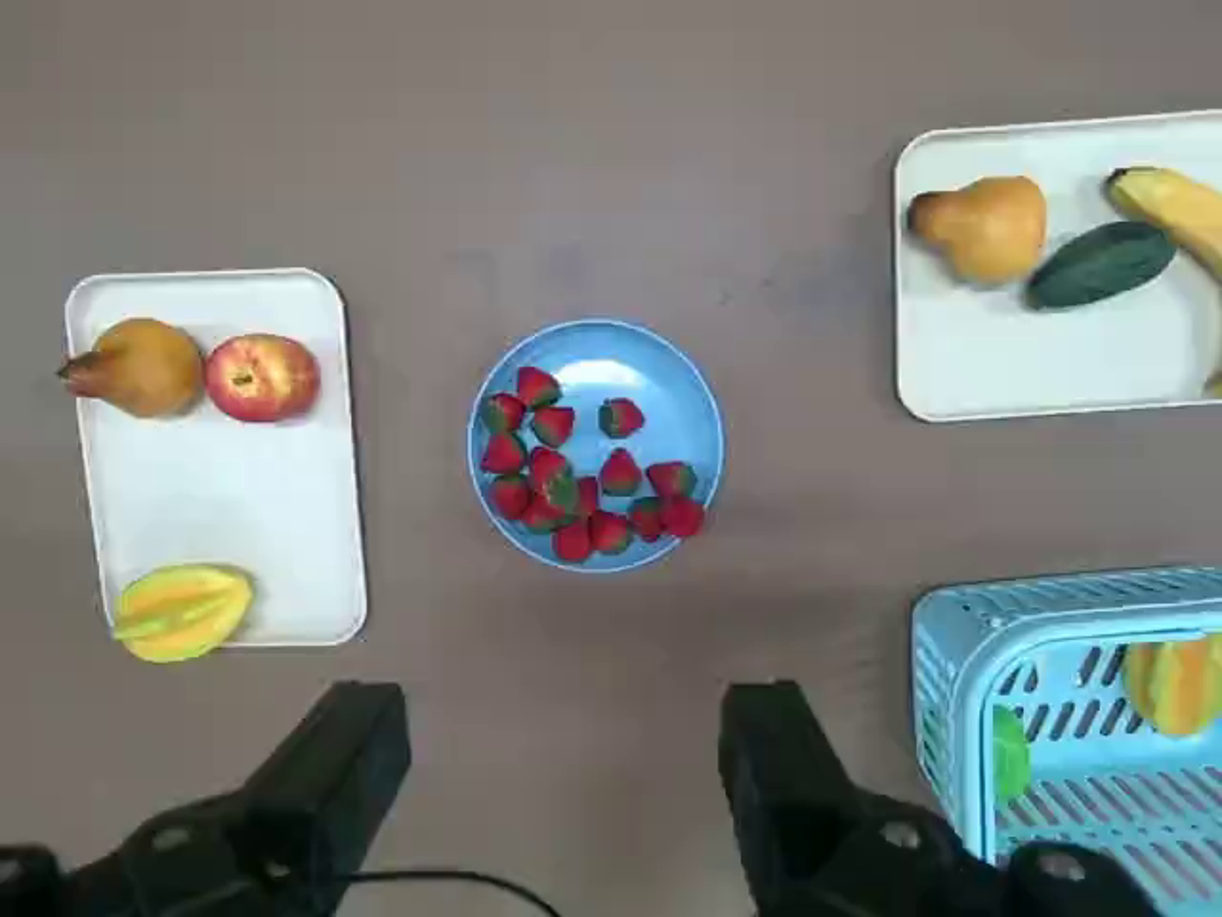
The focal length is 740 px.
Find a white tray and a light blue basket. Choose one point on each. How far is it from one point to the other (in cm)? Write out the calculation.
White tray: pixel (201, 486), depth ≈ 60.4 cm
Light blue basket: pixel (1033, 648), depth ≈ 43.7 cm
Offset in the image plane ≈ 59.8 cm
Depth offset = 60.4 − 43.7 = 16.7 cm
Straight-line distance = √(offset in the image plane² + depth offset²) = √(59.8² + 16.7²) = 62.1 cm
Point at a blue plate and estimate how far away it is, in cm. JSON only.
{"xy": [600, 358], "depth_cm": 58.3}
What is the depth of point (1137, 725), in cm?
62.4
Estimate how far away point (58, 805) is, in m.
0.65
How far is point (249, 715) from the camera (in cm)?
63.5
